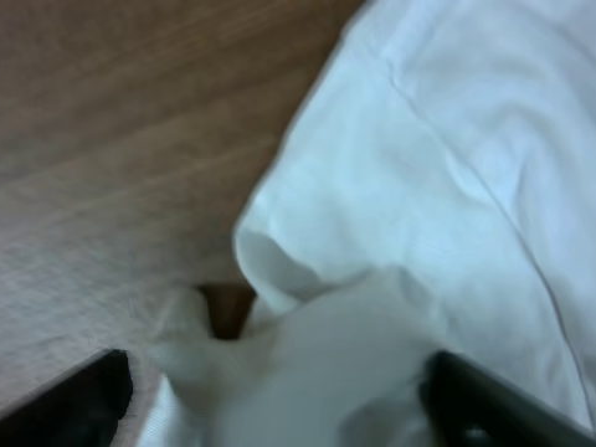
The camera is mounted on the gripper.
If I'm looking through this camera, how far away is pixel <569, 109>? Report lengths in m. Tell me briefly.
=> Pixel <569, 109> sits 0.099 meters from the camera.
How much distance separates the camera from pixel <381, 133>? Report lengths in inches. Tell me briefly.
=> Pixel <381, 133> lies at roughly 4.0 inches from the camera.
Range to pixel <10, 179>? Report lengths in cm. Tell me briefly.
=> The distance from the camera to pixel <10, 179> is 11.7 centimeters.
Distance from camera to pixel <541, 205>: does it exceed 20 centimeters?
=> No.
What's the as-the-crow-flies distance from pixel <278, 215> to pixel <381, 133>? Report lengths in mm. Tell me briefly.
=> Pixel <278, 215> and pixel <381, 133> sit about 33 millimeters from each other.
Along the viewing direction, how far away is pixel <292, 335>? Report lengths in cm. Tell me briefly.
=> Seen from the camera, pixel <292, 335> lies at a depth of 9.9 centimeters.
